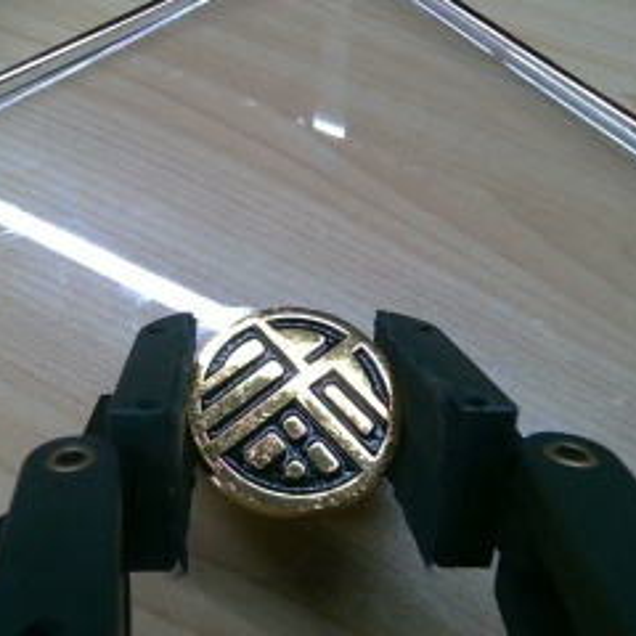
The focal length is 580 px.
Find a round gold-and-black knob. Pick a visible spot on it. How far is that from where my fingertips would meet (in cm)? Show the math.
Where the fingertips would meet: pixel (280, 351), depth ~ 11.2 cm
Round gold-and-black knob: pixel (292, 409), depth ~ 8.2 cm
Forward = object depth - fingertip depth = 8.2 - 11.2 = -3.0 cm
Right of the fingertips ~ -0.1 cm
Down from the fingertips ~ 0.6 cm
Straight-line distance = sqrt(forward**2 + right**2 + down**2) = sqrt((-3.0)**2 + (-0.1)**2 + 0.6**2) = 3.1 cm
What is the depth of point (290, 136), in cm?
15.3
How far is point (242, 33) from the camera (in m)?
0.172
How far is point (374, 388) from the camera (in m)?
0.083
